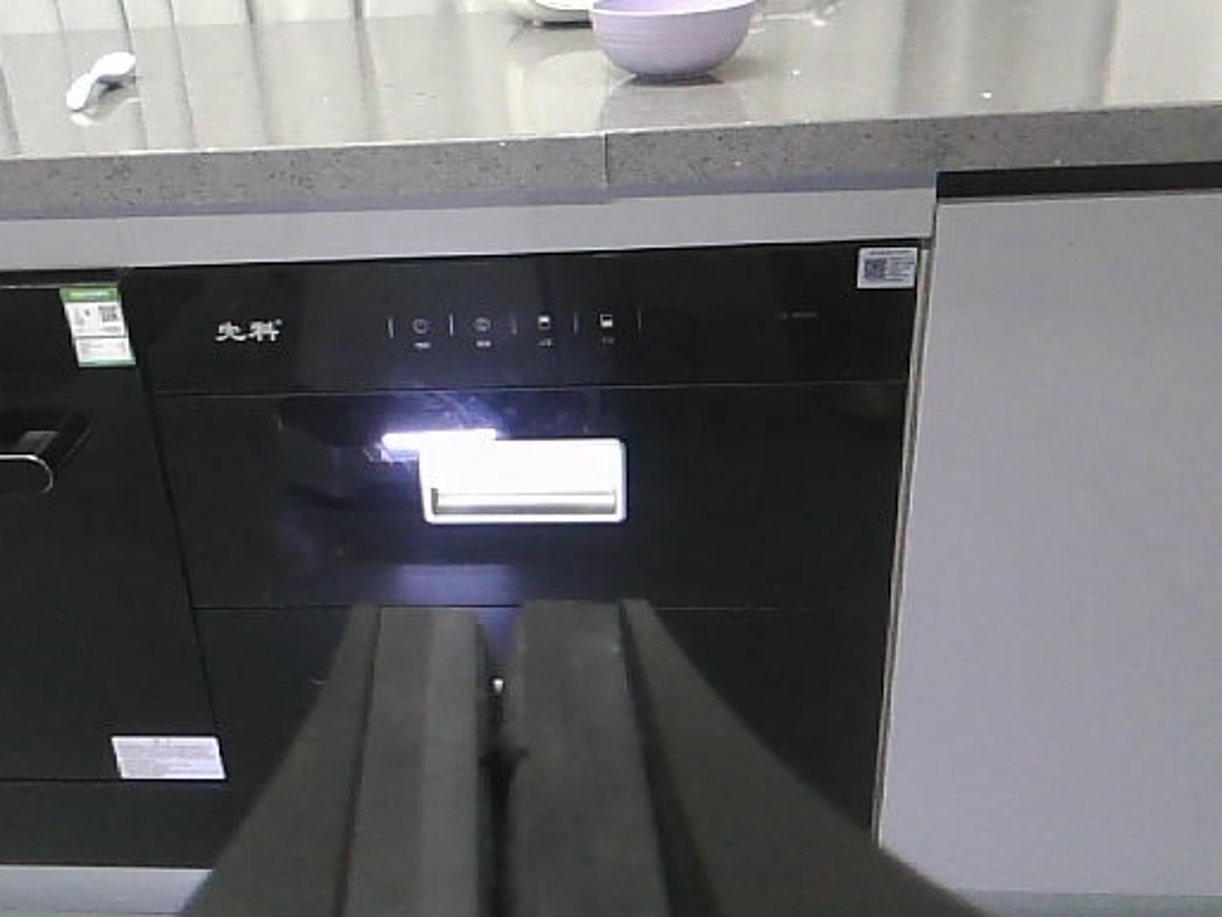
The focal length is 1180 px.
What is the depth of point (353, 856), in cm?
7.6
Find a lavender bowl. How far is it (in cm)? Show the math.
Position in the image: (665, 34)
Opposite edges: (598, 42), (748, 26)
Span in the image = √((748 - 598)² + (42 - 26)²) = 151 px
True span ≈ 11.6 cm
Depth = focal length × true span / span in the image = 1180 × 11.6 / 151 = 90.6 cm
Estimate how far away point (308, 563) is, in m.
0.999
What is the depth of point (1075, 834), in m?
1.039
